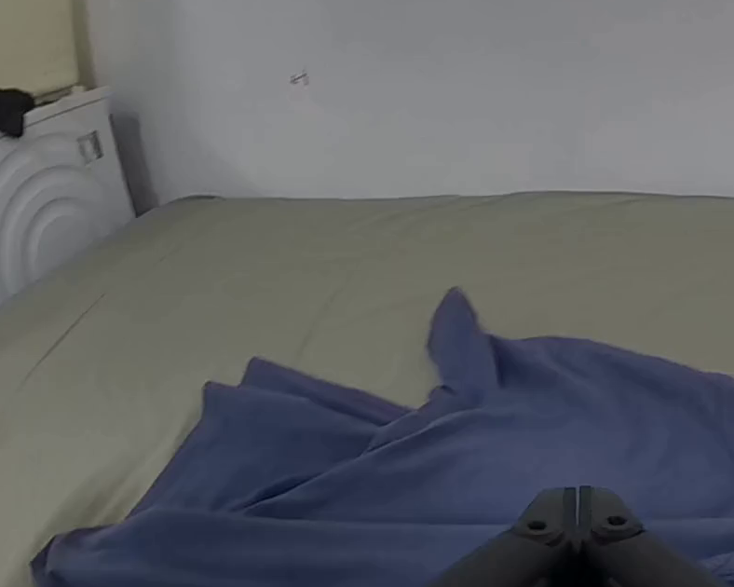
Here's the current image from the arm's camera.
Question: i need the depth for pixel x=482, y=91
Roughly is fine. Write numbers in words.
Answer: thirty-nine inches

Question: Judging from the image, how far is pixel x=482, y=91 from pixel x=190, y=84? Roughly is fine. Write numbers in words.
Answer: thirty-two inches

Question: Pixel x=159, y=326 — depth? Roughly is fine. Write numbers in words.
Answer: twenty-nine inches

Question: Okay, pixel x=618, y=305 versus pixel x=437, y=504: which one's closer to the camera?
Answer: pixel x=437, y=504

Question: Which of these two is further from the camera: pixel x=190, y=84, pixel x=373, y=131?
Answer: pixel x=190, y=84

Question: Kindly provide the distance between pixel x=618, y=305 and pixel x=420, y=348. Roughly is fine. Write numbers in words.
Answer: nine inches

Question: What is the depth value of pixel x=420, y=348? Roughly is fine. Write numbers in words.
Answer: twenty-two inches

